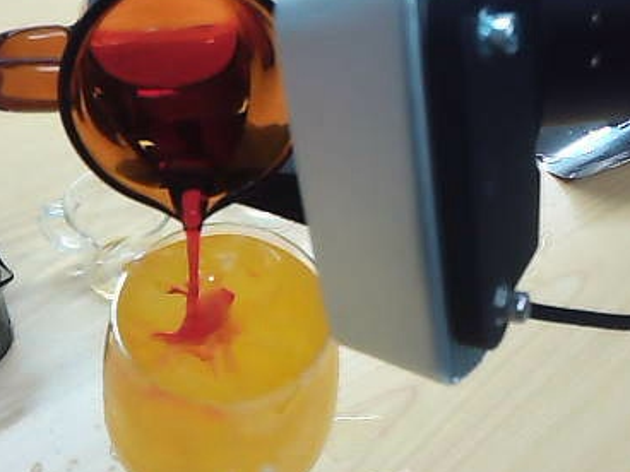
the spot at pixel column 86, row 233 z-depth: 48.9cm.
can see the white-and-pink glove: No.
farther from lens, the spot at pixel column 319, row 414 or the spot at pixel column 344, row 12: The spot at pixel column 319, row 414.
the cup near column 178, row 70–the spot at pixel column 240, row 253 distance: 6.3cm.
